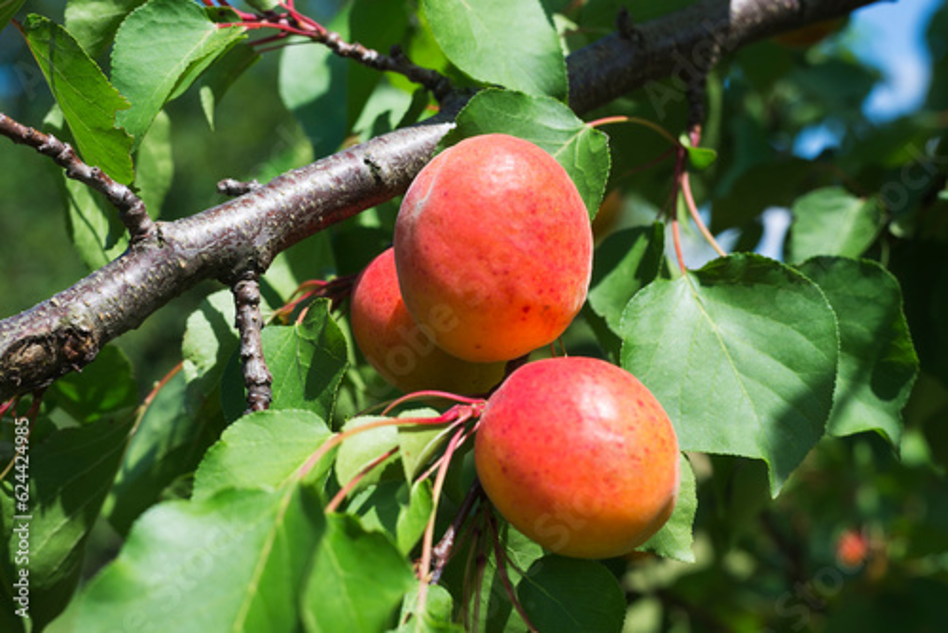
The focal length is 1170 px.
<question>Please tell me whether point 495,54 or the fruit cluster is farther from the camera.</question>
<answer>Point 495,54.</answer>
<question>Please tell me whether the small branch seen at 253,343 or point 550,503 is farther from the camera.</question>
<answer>The small branch seen at 253,343.</answer>
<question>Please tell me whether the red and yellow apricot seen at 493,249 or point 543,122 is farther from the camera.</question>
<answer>Point 543,122.</answer>
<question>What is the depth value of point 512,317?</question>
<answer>26.0 cm.</answer>
